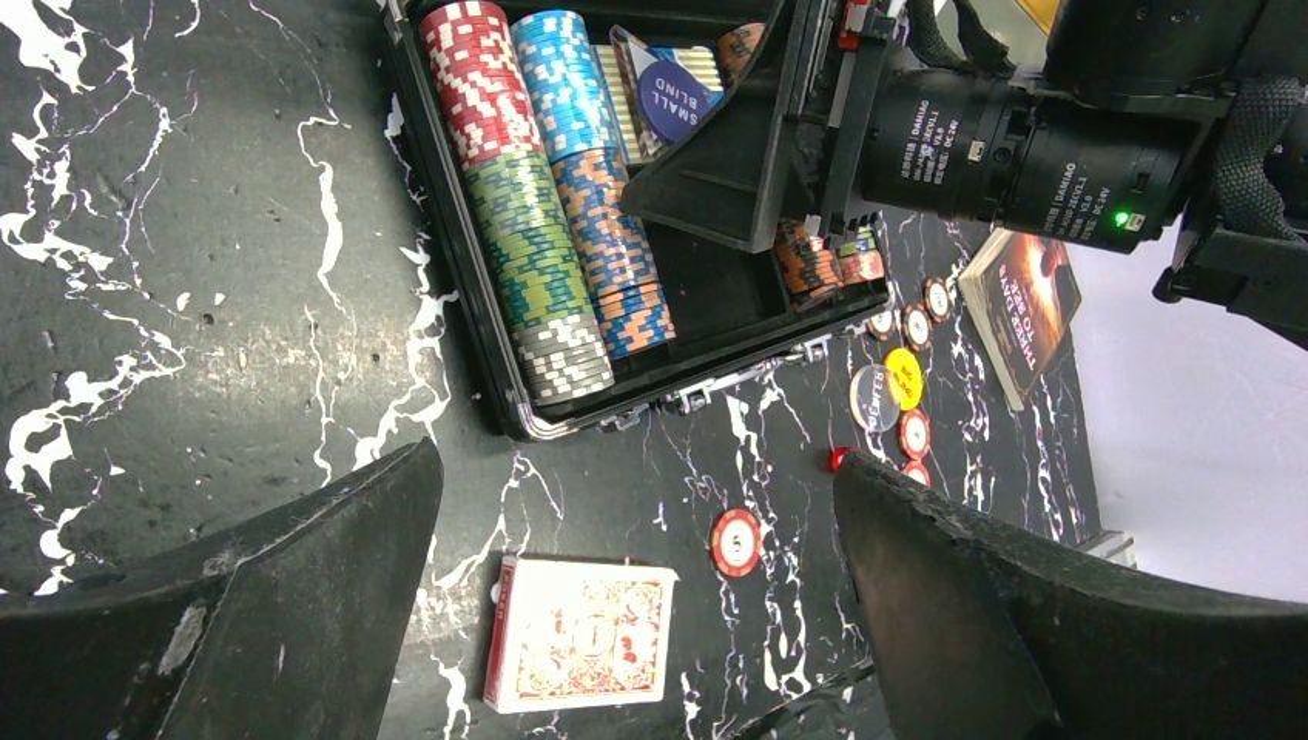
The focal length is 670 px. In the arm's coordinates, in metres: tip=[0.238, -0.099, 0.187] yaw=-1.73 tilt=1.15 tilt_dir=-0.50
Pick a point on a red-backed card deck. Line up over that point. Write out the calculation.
Red-backed card deck: at (583, 612)
Spot straight below the gripper: (388, 468)
Offset right in the image ~ 0.089 m
Offset up in the image ~ -0.067 m
Image right, in the arm's axes = (cos(yaw), sin(yaw)) = (cos(-1.73), sin(-1.73)) = (-0.159, -0.987)
Image up, in the arm's axes = (-sin(yaw), cos(yaw)) = (0.987, -0.159)
Move = offset right * image right + offset up * image up = 0.089 * (-0.159, -0.987) + (-0.067) * (0.987, -0.159) = (-0.080, -0.077) m
Target = tip + move = (0.238, -0.099) + (-0.080, -0.077) = (0.158, -0.176) m
Distance to move = sqrt((-0.080)**2 + (-0.077)**2) = 0.111 m
Already lined up (within 0.02 m)? 0.111 >= 0.02, so no
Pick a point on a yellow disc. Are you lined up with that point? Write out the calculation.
Yellow disc: at (906, 370)
Spot straight below the gripper: (388, 468)
Offset right in the image ~ 0.392 m
Offset up in the image ~ 0.082 m
Image right, in the arm's axes = (cos(yaw), sin(yaw)) = (cos(-1.73), sin(-1.73)) = (-0.159, -0.987)
Image up, in the arm's axes = (-sin(yaw), cos(yaw)) = (0.987, -0.159)
Move = offset right * image right + offset up * image up = 0.392 * (-0.159, -0.987) + 0.082 * (0.987, -0.159) = (0.019, -0.400) m
Target = tip + move = (0.238, -0.099) + (0.019, -0.400) = (0.257, -0.499) m
Distance to move = sqrt(0.019**2 + (-0.400)**2) = 0.400 m
Lined up (within 0.02 m)? 0.400 >= 0.02, so no
